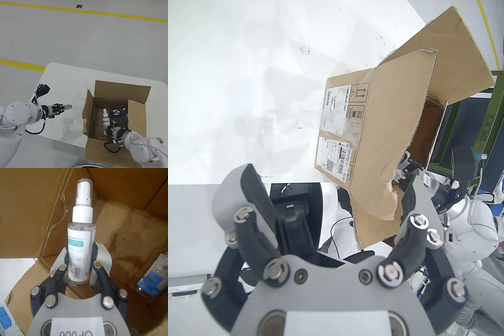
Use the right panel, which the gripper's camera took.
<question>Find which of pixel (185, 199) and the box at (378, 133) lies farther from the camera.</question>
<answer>I'd go with pixel (185, 199).</answer>
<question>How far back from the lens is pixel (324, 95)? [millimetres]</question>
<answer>Estimated at 383 millimetres.</answer>
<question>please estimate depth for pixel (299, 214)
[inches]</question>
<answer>I'd estimate 35.2 inches.</answer>
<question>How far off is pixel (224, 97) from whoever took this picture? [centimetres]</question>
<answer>27.1 centimetres or so.</answer>
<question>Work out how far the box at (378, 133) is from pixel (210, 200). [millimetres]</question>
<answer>Somewhere around 1021 millimetres.</answer>
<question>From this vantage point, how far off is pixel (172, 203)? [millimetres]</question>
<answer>734 millimetres from the camera.</answer>
